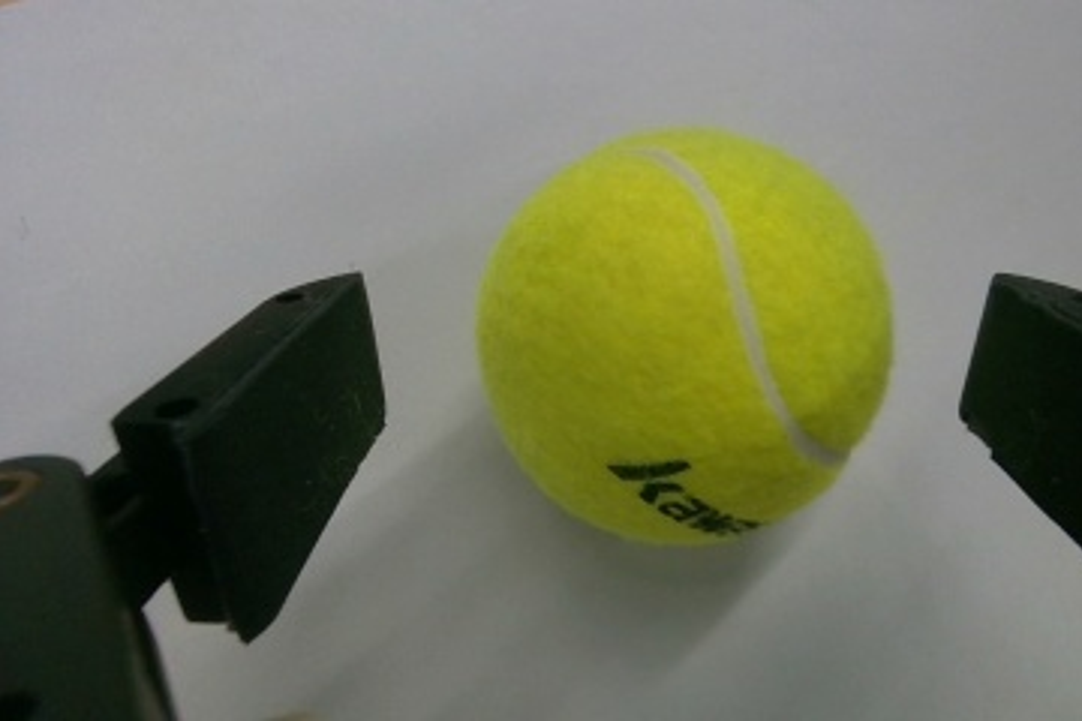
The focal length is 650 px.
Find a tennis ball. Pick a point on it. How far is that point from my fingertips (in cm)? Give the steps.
Where the fingertips would meet: at (659, 332), depth ≈ 10.8 cm
Tennis ball: at (686, 322), depth ≈ 7.8 cm
Forward = object depth − fingertip depth = 7.8 − 10.8 = -3.0 cm
Right of the fingertips ≈ 0.2 cm
Down from the fingertips ≈ 0.0 cm
Straight-line distance = √(forward² + right² + down²) = √((-3.0)² + 0.2² + 0.0²) = 3.0 cm
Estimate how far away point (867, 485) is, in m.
0.138
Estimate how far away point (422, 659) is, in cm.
11.3
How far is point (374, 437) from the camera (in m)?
0.092
